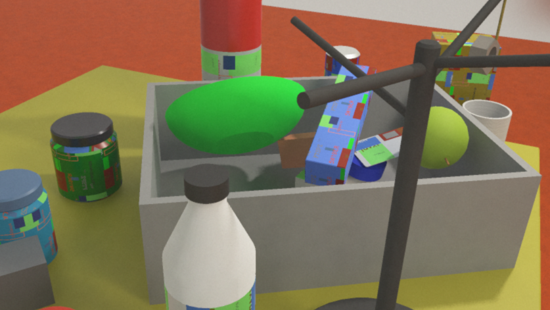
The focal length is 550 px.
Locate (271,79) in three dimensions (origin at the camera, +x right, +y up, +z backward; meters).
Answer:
(-0.004, 0.084, -0.622)

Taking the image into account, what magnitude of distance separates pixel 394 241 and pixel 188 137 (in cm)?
32.5

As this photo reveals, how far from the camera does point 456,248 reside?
59.1 centimetres

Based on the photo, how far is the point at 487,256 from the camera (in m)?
0.604

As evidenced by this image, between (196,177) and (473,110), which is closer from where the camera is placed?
(196,177)

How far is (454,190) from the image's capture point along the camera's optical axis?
55.2 cm

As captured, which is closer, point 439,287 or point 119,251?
point 439,287

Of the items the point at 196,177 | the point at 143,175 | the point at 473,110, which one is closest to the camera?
the point at 196,177

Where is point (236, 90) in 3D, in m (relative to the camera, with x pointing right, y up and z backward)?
(-0.043, 0.071, -0.609)

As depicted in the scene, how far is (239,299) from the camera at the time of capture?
1.266ft

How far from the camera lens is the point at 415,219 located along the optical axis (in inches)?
22.11

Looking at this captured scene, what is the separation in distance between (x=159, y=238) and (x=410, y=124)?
0.875 feet

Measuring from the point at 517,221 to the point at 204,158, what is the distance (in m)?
0.431

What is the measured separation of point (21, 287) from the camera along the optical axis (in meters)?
0.526

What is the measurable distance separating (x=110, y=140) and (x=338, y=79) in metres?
0.299

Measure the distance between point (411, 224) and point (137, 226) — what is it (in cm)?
32.3

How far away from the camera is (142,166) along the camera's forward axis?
1.828 ft

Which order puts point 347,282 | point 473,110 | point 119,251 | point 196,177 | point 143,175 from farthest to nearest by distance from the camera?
point 473,110, point 119,251, point 347,282, point 143,175, point 196,177

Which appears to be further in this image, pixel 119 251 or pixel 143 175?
pixel 119 251

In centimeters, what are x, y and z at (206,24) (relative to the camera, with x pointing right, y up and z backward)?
(-9.4, 18.0, -76.5)

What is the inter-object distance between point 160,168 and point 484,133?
1.410 feet

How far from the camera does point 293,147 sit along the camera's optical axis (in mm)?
713

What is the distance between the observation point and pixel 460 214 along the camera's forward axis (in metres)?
0.569
